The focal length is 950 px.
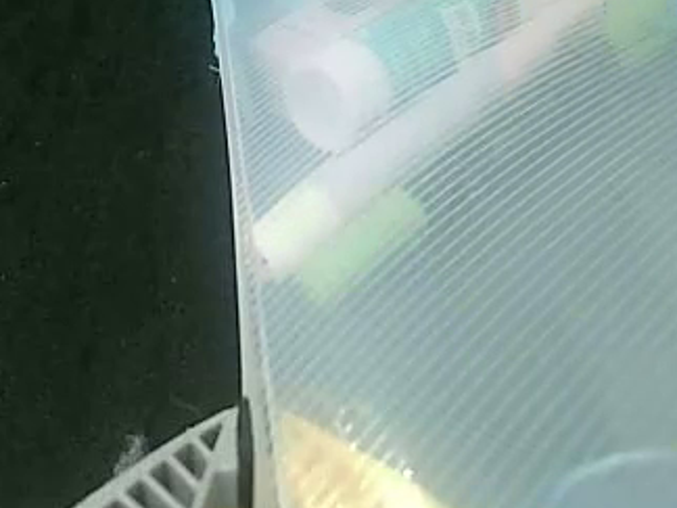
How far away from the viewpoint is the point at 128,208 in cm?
24.1

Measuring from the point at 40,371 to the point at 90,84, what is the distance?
74 mm

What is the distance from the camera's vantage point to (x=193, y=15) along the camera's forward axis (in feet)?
0.838

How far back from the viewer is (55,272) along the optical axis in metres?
0.237

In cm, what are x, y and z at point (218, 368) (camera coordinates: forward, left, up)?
(23.4, 3.0, -2.8)

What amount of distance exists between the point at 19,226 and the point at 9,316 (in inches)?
0.90

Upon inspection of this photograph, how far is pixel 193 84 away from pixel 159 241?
0.139 feet

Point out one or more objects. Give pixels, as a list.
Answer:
- green label (391, 36)

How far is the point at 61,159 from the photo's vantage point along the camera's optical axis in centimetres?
24.4

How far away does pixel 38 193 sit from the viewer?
242mm

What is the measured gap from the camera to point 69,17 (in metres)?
0.252

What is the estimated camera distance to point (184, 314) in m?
0.236

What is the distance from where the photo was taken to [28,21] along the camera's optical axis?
0.825 feet

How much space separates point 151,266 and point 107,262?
11mm

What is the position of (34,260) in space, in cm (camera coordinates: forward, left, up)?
(23.8, 7.6, -0.2)
